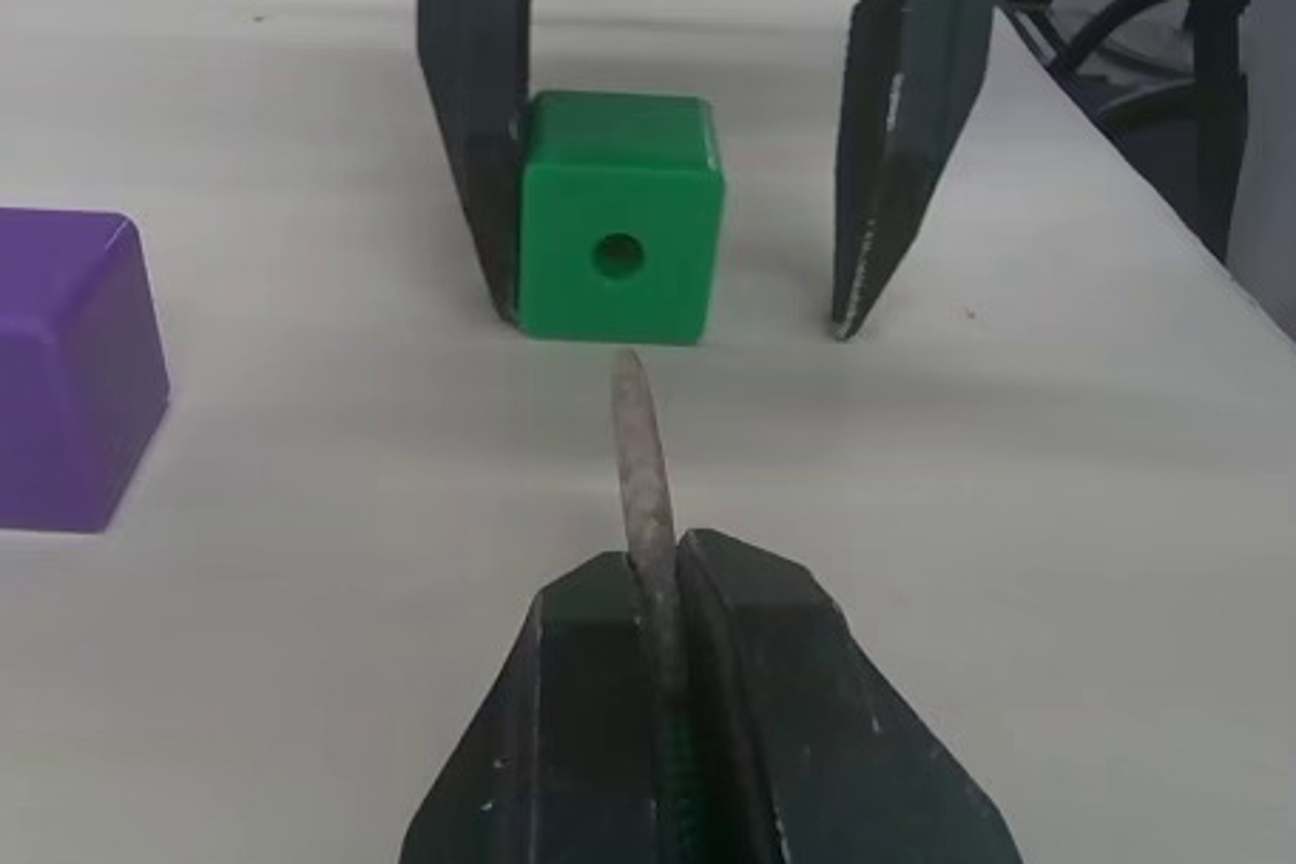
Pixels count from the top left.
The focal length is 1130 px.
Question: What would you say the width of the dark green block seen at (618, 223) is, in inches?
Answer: 1.1 inches

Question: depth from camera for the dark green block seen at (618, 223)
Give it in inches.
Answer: 6.3 inches

